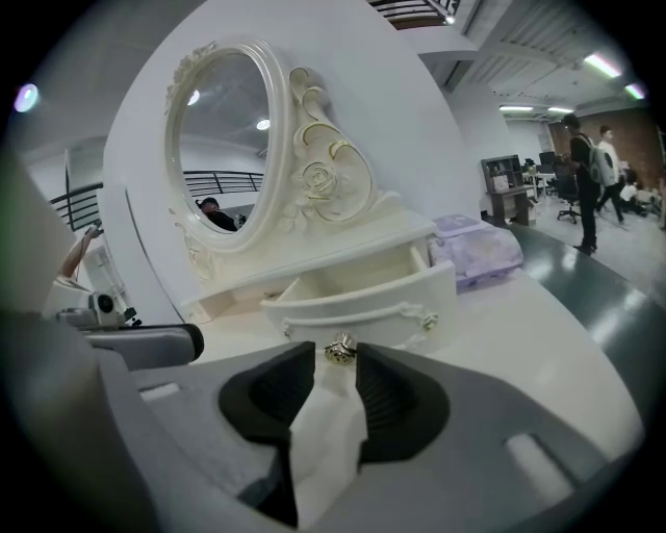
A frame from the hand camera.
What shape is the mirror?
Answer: The mirror is oval.
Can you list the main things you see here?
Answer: I can see a white vanity with a mirror and an open drawer, a purple and white package, a gripper, people, and some office furniture.
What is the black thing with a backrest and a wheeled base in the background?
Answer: An office chair
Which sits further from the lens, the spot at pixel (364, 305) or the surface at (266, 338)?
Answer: surface at (266, 338)
